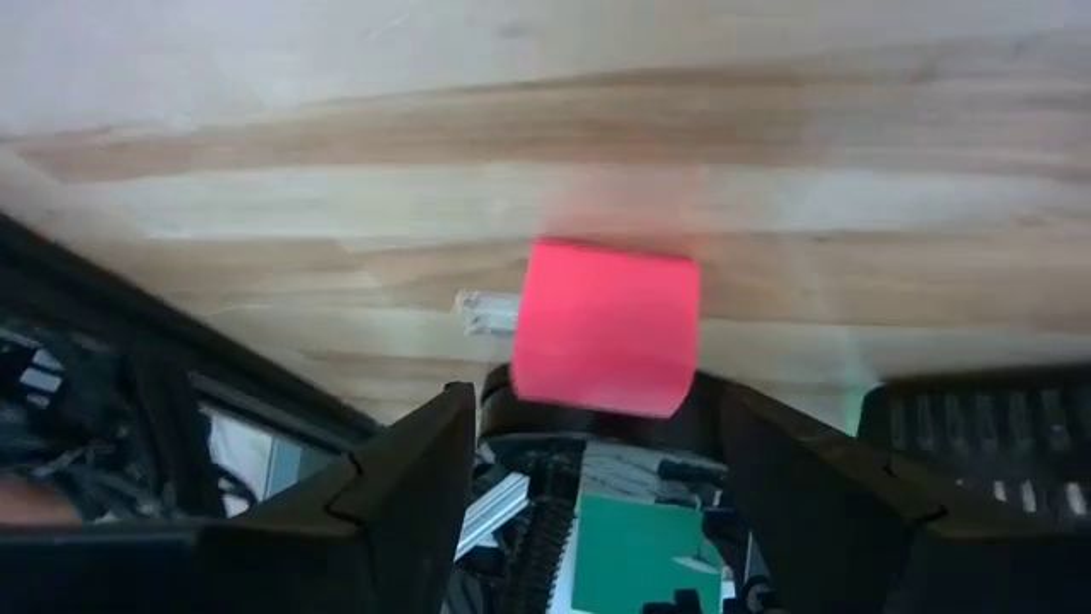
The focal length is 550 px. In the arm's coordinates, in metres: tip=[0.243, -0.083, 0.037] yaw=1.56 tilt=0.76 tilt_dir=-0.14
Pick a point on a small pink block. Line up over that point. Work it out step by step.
Small pink block: pixel (606, 324)
Spot straight below the gripper: (617, 218)
Gap right in the picture ≈ 0.000 m
Gap up in the picture ≈ -0.007 m
Picture right, in the arm's axes = (cos(yaw), sin(yaw)) = (cos(1.56), sin(1.56)) = (0.011, 1.000)
Picture up, in the arm's axes = (-sin(yaw), cos(yaw)) = (-1.000, 0.011)
Move = gap right × picture right + gap up × picture up = 0.000 × (0.011, 1.000) + (-0.007) × (-1.000, 0.011) = (0.007, 0.000) m
New position = tip + move = (0.243, -0.083) + (0.007, 0.000) = (0.250, -0.083) m
Length of the move = √(0.007² + 0.000²) = 0.007 m
Already lined up (within 0.02 m)? 0.007 < 0.02, so yes
